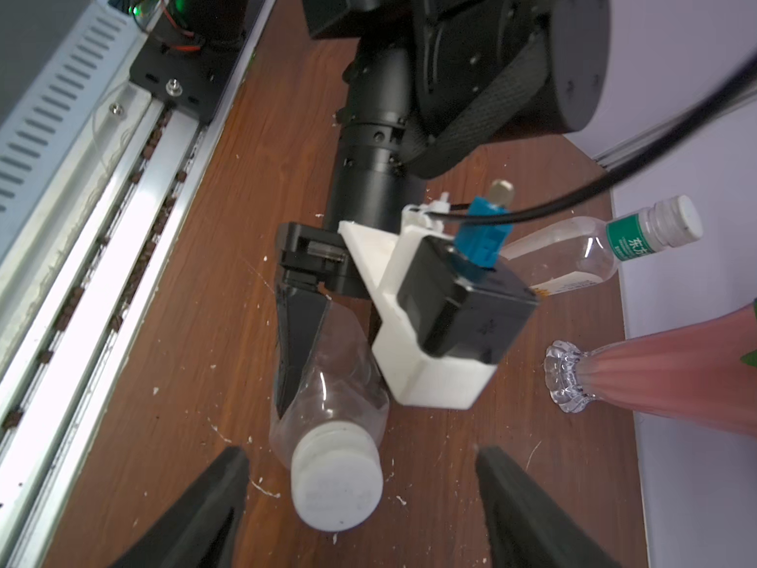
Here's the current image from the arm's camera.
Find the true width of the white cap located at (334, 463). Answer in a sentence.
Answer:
Edge to edge, the white cap located at (334, 463) spans 4.0 cm.
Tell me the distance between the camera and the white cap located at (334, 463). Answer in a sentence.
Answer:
The white cap located at (334, 463) lies at roughly 14.1 cm from the camera.
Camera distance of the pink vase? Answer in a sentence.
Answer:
The pink vase appears at a camera distance of 32.8 cm.
